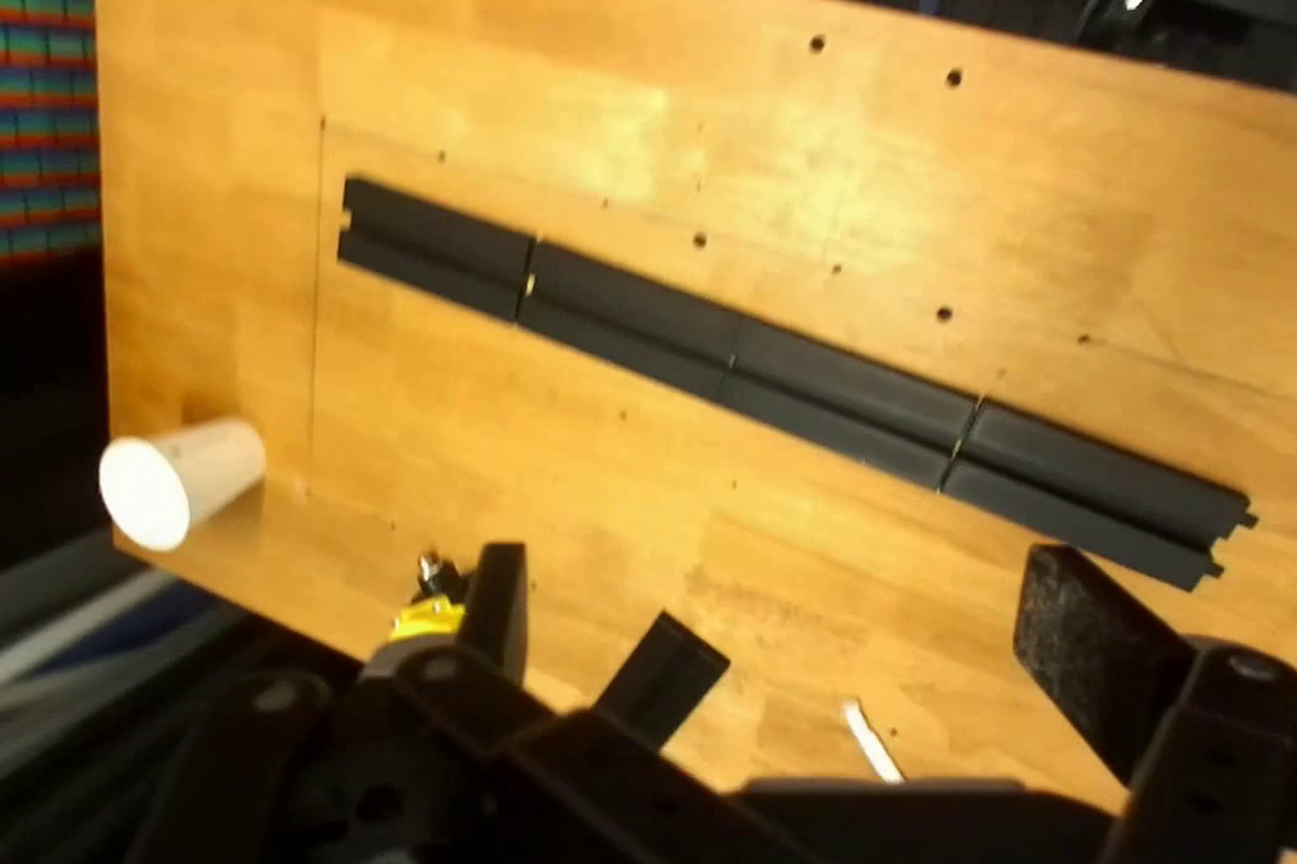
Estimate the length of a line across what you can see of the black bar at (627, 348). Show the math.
True size ≈ 15.5 cm
Opposite edges: (520, 308), (719, 384)
Size in the image = √((719 - 520)² + (384 - 308)²) = 213 px
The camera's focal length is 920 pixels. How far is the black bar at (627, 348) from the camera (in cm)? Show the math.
Depth = focal length · true size / size in the image = 920 · 15.5 / 213 = 66.9 cm
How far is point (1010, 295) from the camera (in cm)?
54.6
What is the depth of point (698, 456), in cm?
66.4
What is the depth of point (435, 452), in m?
0.753
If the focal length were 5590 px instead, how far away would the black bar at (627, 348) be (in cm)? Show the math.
Depth = focal length · true size / size in the image = 5590 · 15.5 / 213 = 406.8 cm
